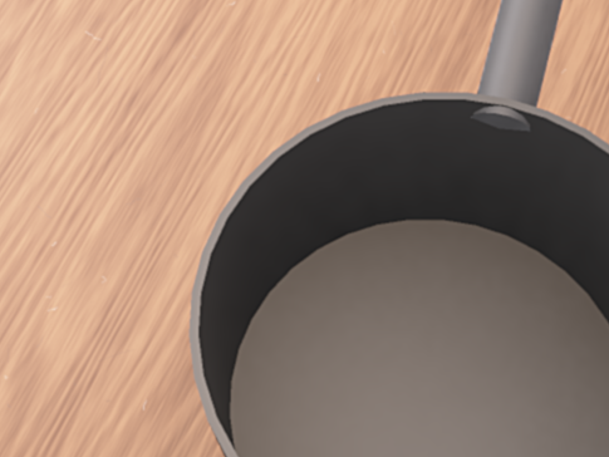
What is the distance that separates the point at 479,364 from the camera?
1.501 ft

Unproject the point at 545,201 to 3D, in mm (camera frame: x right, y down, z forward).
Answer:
(93, -10, 444)

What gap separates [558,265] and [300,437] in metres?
0.13

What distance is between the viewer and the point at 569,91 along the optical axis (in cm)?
51.7

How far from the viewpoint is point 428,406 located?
1.478 ft

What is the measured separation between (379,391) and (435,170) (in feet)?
0.29

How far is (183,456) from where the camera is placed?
0.45 metres

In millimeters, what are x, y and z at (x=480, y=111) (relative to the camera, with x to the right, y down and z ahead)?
(62, -42, 408)

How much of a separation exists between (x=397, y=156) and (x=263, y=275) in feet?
0.23

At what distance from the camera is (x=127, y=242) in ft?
1.61

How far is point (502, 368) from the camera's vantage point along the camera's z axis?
0.46 metres

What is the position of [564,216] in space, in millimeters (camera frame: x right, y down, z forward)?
(100, -5, 444)

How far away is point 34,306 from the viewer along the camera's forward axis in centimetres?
47.8

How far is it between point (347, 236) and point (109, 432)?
126mm

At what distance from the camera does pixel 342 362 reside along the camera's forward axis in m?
0.46

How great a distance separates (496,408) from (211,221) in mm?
143

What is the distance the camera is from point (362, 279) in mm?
475
